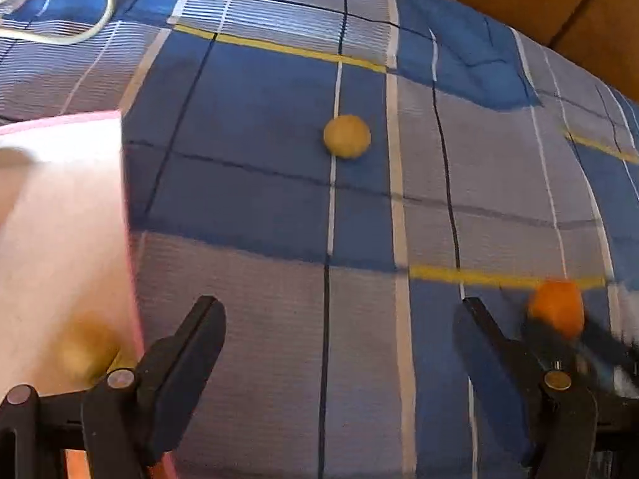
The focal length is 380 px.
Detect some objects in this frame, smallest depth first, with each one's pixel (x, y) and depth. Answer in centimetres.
yellow-green round fruit: [87, 348]; 11.4 cm
small beige ball: [345, 136]; 22.0 cm

